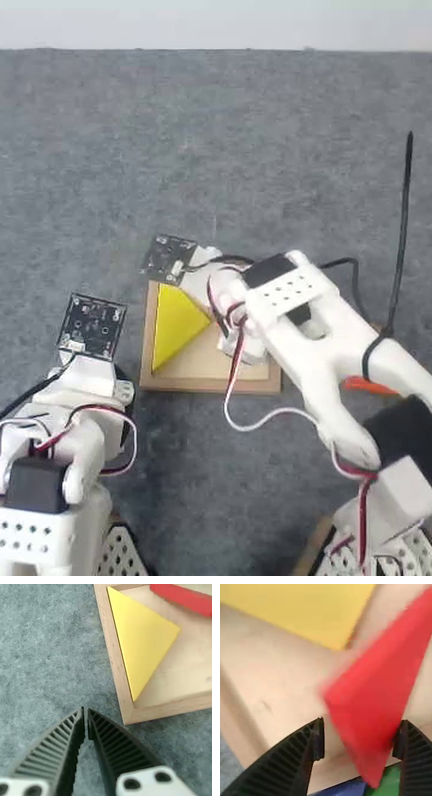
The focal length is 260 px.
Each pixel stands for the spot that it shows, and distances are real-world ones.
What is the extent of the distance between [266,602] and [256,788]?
2.68 inches

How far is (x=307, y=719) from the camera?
0.422ft

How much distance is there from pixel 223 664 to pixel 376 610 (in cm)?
7.0

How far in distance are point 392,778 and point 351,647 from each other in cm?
7.3

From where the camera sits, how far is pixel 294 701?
0.408 ft

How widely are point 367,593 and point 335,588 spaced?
0.49 inches

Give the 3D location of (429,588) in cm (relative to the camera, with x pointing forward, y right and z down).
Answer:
(10.5, 4.2, -4.2)

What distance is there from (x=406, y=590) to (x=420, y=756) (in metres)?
0.067

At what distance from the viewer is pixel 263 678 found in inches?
4.71

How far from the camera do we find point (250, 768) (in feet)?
0.315

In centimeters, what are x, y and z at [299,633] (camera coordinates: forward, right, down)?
(10.7, -1.1, -2.3)

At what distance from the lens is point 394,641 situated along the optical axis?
99mm

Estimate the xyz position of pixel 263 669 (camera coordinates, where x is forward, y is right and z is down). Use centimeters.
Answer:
(11.8, -2.8, -0.9)

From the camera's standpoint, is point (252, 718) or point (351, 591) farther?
point (252, 718)

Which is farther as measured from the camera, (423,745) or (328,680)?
(328,680)

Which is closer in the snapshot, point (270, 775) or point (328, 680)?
point (270, 775)

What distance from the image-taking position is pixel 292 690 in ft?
0.401

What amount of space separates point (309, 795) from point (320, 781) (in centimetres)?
2.0

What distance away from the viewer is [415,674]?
114mm

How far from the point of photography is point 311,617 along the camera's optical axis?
10.4cm

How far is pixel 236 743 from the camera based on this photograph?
0.123 meters
